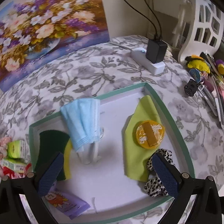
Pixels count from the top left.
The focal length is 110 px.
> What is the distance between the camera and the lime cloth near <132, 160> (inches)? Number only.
6.4
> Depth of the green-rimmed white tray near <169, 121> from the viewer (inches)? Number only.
7.4
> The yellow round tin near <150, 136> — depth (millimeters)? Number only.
167
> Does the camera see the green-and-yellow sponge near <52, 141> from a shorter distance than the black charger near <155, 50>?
Yes.
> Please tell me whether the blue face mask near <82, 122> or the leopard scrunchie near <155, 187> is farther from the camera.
blue face mask
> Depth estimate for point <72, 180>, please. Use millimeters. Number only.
160
